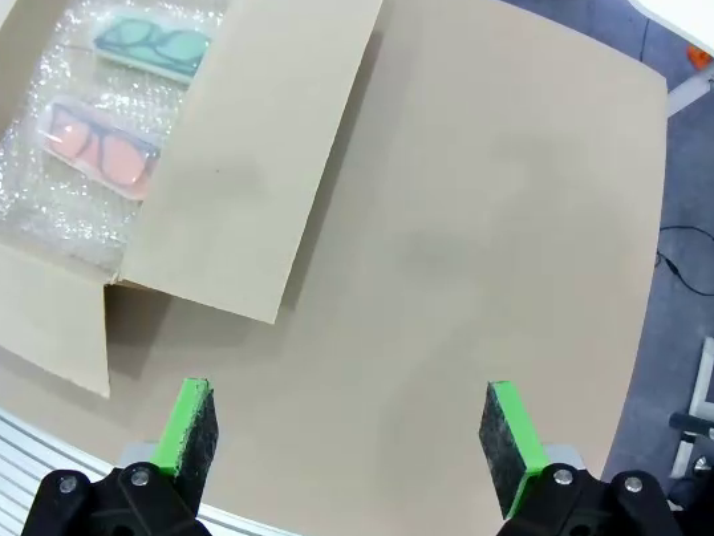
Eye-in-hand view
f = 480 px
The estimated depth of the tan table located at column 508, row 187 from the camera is 0.450 m.
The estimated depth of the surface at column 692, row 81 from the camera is 0.730 m.
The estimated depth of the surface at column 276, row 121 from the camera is 0.381 m.
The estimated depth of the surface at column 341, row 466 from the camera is 0.416 m.
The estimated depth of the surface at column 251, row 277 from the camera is 0.380 m.
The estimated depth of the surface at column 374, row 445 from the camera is 0.419 m.
